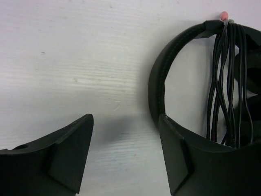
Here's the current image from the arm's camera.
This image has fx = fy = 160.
hand lateral shift for the headband @ (x=157, y=81): 3.3 cm right.
the headband @ (x=157, y=81) camera distance: 16.6 cm.
